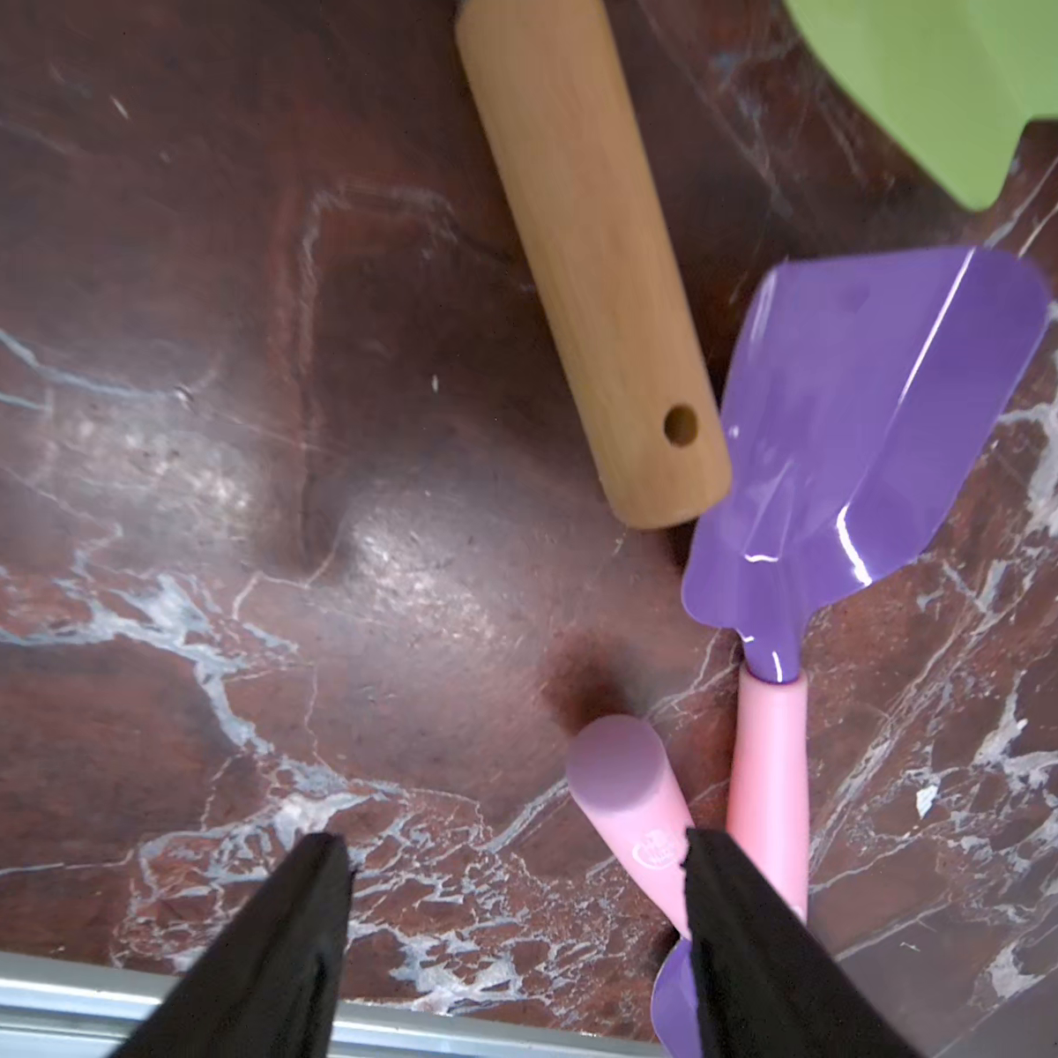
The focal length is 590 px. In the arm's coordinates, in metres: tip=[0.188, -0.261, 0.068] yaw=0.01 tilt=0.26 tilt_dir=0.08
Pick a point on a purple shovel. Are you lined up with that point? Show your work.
Purple shovel: at (883, 350)
Going straight down, the gripper lands at: (452, 639)
Offset right in the picture ≈ 0.087 m
Offset up in the picture ≈ 0.065 m
Picture right, in the arm's axes = (cos(yaw), sin(yaw)) = (cos(0.01), sin(0.01)) = (1.000, 0.010)
Picture up, in the arm's axes = (-sin(yaw), cos(yaw)) = (-0.010, 1.000)
Move = offset right × picture right + offset up × picture up = 0.087 × (1.000, 0.010) + 0.065 × (-0.010, 1.000) = (0.086, 0.066) m
Target = tip + move = (0.188, -0.261) + (0.086, 0.066) = (0.274, -0.195) m
Distance to move = √(0.086² + 0.066²) = 0.108 m
Lined up (within 0.02 m)? 0.108 ≥ 0.02, so no
